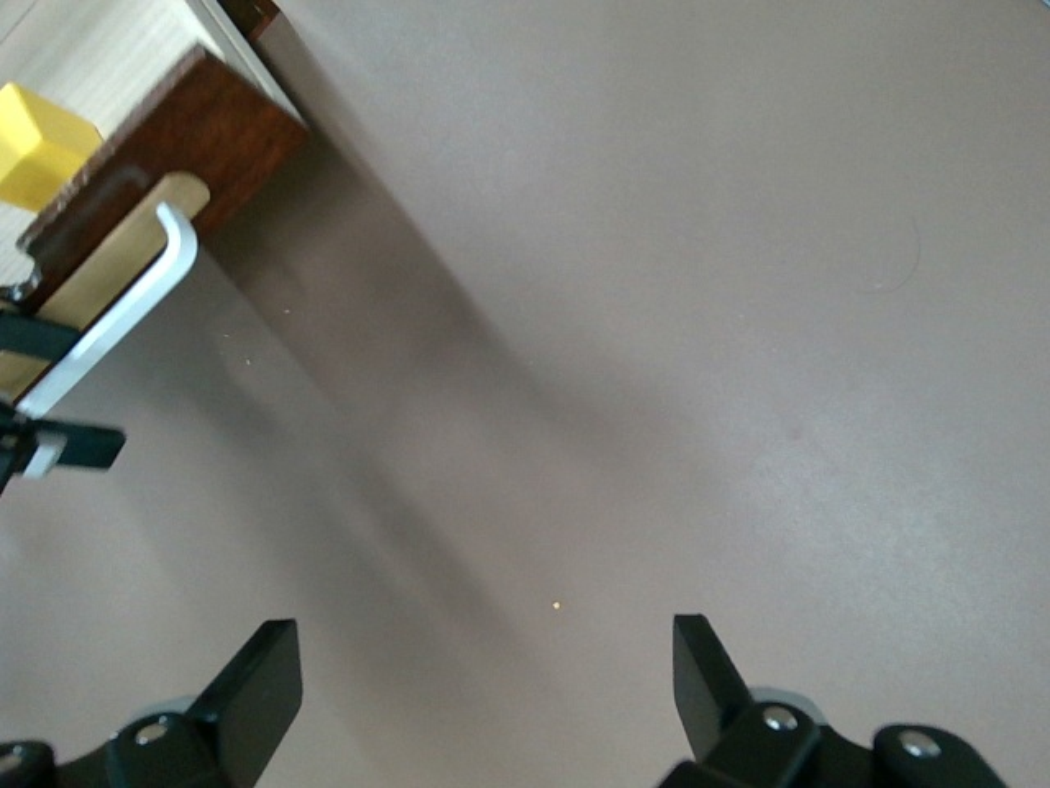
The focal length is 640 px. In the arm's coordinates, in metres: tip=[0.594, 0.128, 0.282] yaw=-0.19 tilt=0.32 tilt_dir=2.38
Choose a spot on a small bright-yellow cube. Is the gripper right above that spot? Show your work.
Small bright-yellow cube: at (45, 140)
Spot straight below the gripper: (622, 504)
Gap right in the image ~ -0.329 m
Gap up in the image ~ 0.232 m
Image right, in the arm's axes = (cos(yaw), sin(yaw)) = (cos(-0.19), sin(-0.19)) = (0.982, -0.189)
Image up, in the arm's axes = (-sin(yaw), cos(yaw)) = (0.189, 0.982)
Move = gap right * image right + gap up * image up = -0.329 * (0.982, -0.189) + 0.232 * (0.189, 0.982) = (-0.279, 0.290) m
New position = tip + move = (0.594, 0.128) + (-0.279, 0.290) = (0.315, 0.418) m
Distance to move = sqrt((-0.279)**2 + 0.290**2) = 0.402 m
Lined up (within 0.02 m)? 0.402 >= 0.02, so no
